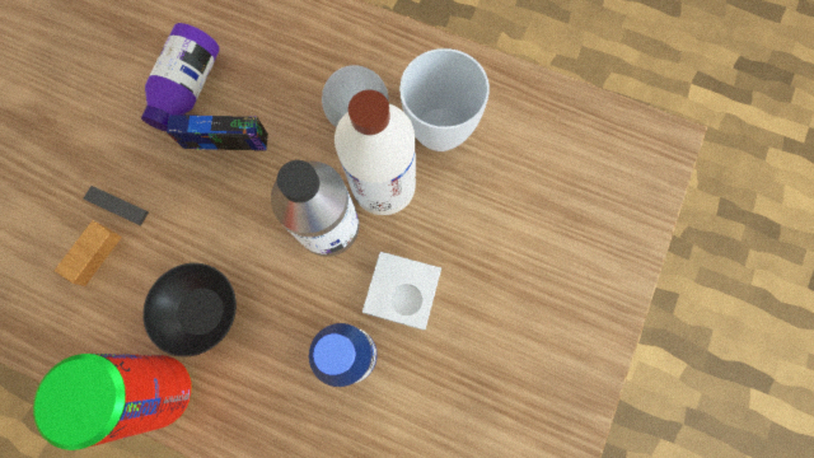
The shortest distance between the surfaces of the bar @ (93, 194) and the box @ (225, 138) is 7.5 centimetres.
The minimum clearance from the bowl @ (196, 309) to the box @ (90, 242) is 7.1 centimetres.
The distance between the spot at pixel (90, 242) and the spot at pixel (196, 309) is 12.1 centimetres.
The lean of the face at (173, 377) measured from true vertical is 0 deg.
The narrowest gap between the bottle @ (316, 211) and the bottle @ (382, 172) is 0.6 centimetres.
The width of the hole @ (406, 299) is 3.0 centimetres.
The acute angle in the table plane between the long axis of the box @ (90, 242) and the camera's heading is 36 deg.
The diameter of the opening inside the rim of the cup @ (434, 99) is 7.5 centimetres.
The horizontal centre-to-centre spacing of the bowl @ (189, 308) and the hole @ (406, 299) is 20.1 centimetres.
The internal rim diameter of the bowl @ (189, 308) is 8.3 centimetres.
